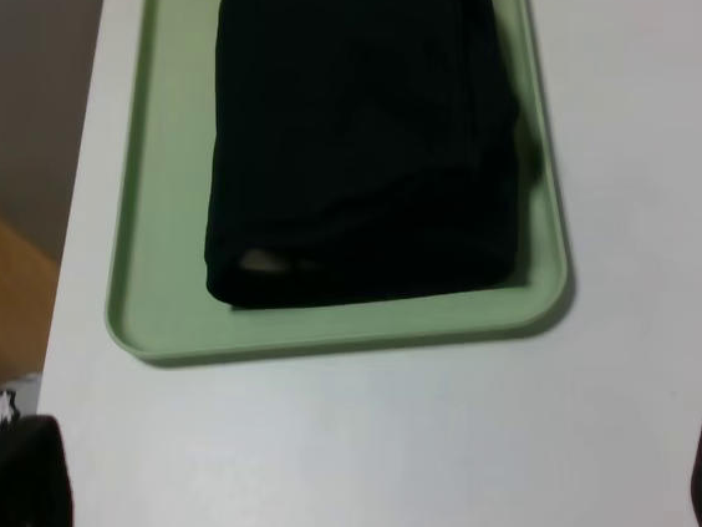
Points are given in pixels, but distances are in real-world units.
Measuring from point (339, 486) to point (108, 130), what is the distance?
0.958 ft

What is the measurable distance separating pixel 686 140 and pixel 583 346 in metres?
0.14

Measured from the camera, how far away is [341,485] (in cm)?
38.8

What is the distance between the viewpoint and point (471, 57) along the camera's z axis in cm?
42.7

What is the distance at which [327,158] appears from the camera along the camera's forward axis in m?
0.40

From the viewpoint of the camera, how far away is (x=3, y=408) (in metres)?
1.02

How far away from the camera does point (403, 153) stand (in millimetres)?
388

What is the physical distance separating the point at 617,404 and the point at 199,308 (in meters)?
0.24

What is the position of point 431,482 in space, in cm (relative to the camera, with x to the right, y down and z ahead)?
(4.1, 11.1, 38.1)

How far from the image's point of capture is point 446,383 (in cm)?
40.4

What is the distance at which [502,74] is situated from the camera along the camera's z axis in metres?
0.43

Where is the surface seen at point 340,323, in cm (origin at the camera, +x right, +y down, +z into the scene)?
(-0.6, 3.4, 42.7)

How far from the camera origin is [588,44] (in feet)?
1.60

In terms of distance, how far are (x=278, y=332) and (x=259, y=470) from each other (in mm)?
78

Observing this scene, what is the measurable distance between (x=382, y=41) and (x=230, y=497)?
0.869ft

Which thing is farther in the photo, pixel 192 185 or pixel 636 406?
pixel 192 185

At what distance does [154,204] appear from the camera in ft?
1.59

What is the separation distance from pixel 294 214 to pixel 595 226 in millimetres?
172

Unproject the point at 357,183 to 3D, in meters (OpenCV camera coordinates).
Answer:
(0.004, -0.041, 0.390)
